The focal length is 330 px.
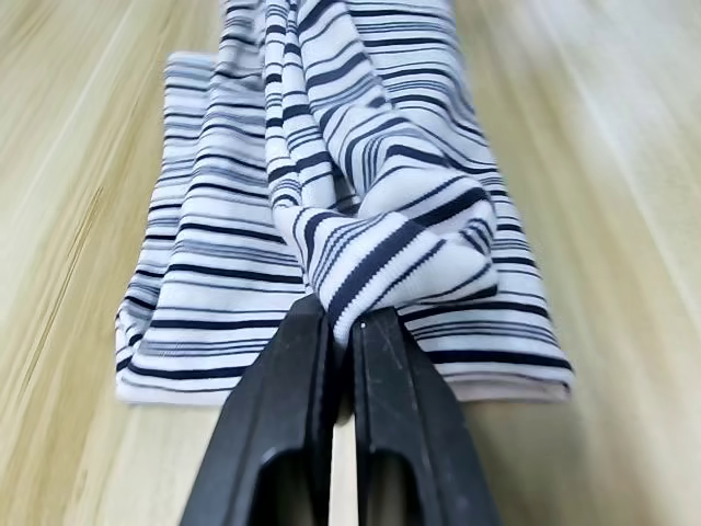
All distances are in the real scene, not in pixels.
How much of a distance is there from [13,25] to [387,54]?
0.43m

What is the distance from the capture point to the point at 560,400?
0.390 ft

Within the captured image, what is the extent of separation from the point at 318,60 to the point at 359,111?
4.6 cm

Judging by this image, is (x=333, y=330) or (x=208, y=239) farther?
(x=208, y=239)

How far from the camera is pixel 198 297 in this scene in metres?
0.14

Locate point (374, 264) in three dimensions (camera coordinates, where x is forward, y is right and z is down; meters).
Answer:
(0.076, 0.005, -0.004)

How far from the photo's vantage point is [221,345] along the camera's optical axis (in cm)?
13.6

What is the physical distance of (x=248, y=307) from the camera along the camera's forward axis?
14.2cm

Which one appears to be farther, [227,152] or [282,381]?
[227,152]

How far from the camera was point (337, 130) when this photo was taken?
0.14 m

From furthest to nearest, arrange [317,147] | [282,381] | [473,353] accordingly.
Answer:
[317,147] → [473,353] → [282,381]

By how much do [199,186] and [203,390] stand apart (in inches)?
3.66

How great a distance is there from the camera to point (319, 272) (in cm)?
8.1

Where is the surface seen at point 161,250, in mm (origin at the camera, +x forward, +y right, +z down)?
(158, -92, -14)

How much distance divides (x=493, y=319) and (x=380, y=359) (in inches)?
2.79

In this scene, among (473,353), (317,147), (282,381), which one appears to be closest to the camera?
(282,381)

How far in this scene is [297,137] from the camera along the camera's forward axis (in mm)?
153

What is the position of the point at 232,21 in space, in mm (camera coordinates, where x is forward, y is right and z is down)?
(207, -76, -162)

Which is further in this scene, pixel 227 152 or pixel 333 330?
pixel 227 152

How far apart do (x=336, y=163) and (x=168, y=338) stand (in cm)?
10.1

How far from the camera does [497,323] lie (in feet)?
0.39

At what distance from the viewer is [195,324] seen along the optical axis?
0.14 metres

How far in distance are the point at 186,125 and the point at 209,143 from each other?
0.145 ft
